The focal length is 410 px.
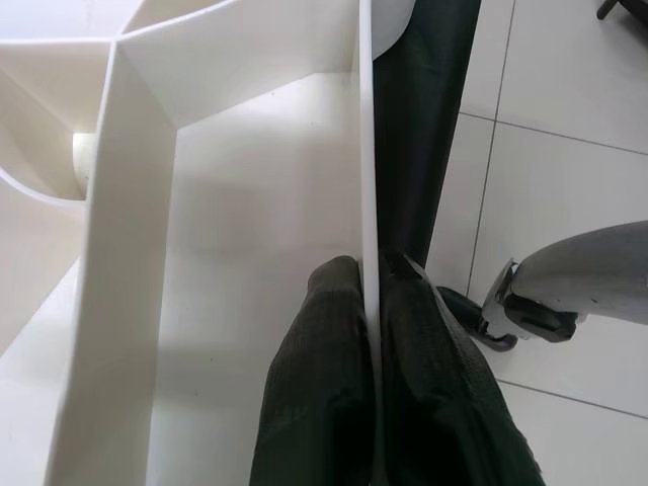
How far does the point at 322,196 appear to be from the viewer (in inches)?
5.35

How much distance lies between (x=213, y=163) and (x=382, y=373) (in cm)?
10.2

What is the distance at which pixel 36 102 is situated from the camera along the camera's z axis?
0.474ft

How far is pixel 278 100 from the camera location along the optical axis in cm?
15.0

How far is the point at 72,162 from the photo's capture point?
155mm

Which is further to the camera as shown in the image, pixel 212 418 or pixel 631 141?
pixel 631 141

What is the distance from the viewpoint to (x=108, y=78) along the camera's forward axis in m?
0.120

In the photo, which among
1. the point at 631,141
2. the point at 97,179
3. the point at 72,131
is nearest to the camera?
the point at 97,179

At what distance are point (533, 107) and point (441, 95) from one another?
87.7 centimetres

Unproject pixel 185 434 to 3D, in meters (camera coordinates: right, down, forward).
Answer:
(-0.038, 0.052, 0.110)

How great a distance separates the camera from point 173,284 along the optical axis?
128 mm

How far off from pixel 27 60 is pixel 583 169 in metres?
0.972

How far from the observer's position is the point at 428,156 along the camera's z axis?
0.144 m

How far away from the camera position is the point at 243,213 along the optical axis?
135 mm

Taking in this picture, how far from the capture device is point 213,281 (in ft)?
0.416

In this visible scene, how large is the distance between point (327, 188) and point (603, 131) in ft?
3.216

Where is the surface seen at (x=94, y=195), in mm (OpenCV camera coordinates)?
(-61, -12, 109)

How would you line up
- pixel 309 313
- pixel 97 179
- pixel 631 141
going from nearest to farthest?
pixel 309 313
pixel 97 179
pixel 631 141

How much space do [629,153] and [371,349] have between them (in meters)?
1.033

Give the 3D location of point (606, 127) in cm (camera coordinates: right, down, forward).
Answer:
(60.4, -24.8, 88.4)

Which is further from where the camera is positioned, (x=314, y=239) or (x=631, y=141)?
(x=631, y=141)

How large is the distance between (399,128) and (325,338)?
0.098 metres
